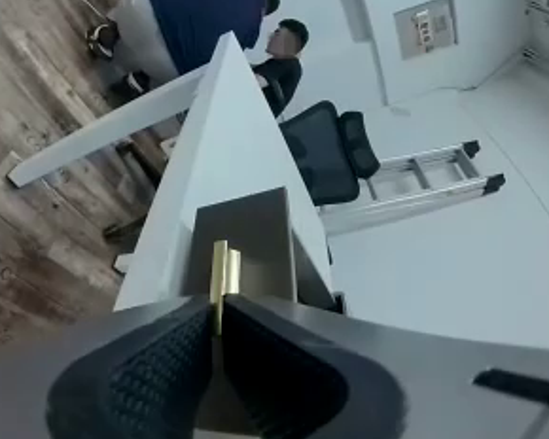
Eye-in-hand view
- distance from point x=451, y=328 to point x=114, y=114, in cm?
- Roughly 193.7 cm in a straight line.
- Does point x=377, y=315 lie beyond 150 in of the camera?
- no
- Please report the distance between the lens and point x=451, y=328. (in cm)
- The depth is 158.9 cm.
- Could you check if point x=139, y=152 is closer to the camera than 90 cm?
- no
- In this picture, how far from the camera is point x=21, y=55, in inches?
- It's about 25.7 in away.
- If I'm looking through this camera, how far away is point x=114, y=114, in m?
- Looks like 0.504 m.
